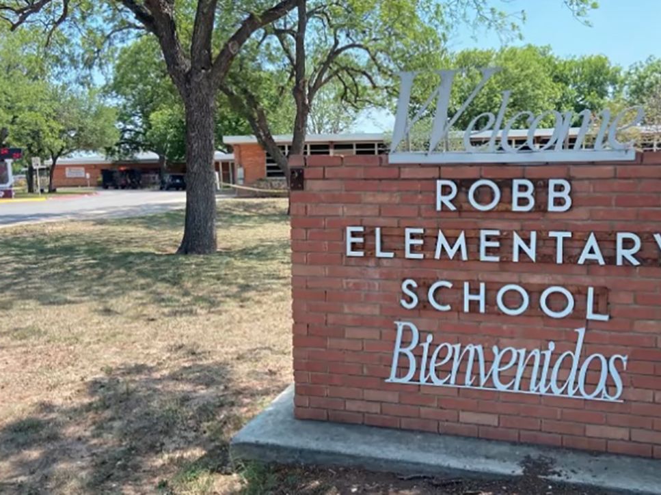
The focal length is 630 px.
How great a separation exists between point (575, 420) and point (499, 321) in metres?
0.63

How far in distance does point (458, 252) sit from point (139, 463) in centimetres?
210

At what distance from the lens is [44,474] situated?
346cm

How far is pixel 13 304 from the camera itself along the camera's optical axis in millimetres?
7718

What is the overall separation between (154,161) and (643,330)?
66011 millimetres

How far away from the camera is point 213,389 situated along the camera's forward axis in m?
4.69

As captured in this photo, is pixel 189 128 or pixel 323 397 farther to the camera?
pixel 189 128

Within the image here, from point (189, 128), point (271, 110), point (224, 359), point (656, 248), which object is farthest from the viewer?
point (271, 110)

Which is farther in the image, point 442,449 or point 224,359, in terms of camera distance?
point 224,359

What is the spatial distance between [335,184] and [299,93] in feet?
49.7

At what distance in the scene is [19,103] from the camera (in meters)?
38.0

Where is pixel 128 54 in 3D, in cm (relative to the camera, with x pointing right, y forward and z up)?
(-618, 1967, 593)

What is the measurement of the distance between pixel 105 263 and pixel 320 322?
320 inches

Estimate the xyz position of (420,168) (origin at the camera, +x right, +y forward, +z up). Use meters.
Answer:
(0.48, 3.33, 0.42)

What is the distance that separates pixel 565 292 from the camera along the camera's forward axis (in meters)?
3.12

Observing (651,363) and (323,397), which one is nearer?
(651,363)

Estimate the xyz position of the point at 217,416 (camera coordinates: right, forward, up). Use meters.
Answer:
(-0.74, 4.19, -1.11)

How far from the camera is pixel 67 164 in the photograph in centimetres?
6786

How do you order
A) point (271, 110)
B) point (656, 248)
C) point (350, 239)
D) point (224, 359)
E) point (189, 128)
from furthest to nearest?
point (271, 110) > point (189, 128) > point (224, 359) > point (350, 239) > point (656, 248)

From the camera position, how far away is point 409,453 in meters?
3.23

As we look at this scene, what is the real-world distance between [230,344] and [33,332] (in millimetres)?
2038

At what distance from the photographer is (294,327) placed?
146 inches

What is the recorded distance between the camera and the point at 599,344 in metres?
3.08
